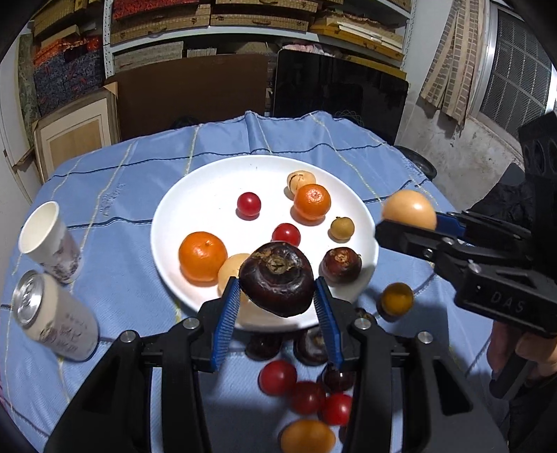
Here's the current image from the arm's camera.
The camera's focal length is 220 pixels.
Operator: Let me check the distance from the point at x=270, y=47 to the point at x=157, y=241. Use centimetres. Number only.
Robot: 129.5
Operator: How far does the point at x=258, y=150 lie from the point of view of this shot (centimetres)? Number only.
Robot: 38.7
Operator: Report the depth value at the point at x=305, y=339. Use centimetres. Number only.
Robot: 16.1
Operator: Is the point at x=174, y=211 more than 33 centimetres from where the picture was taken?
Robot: No.
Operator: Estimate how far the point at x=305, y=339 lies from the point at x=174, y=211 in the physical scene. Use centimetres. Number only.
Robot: 19.9
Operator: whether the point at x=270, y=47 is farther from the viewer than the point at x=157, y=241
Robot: Yes.
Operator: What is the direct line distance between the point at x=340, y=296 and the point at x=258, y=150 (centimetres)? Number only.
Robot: 30.2
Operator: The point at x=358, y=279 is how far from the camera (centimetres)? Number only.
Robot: 19.9
